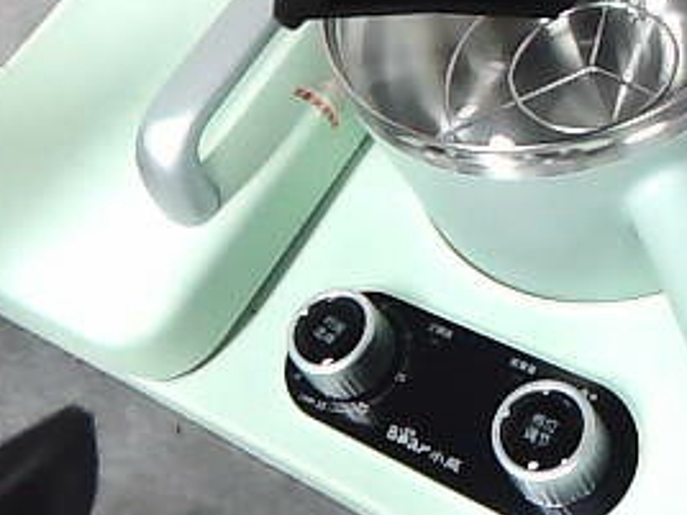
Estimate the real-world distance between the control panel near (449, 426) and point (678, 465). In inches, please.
3.0 in

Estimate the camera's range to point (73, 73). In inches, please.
19.6 in

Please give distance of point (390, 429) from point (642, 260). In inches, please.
4.0 in

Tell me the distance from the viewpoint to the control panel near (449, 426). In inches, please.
15.1 in

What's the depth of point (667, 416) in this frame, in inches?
14.0 in

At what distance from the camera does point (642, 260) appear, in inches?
14.0 in

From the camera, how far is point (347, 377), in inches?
15.5 in

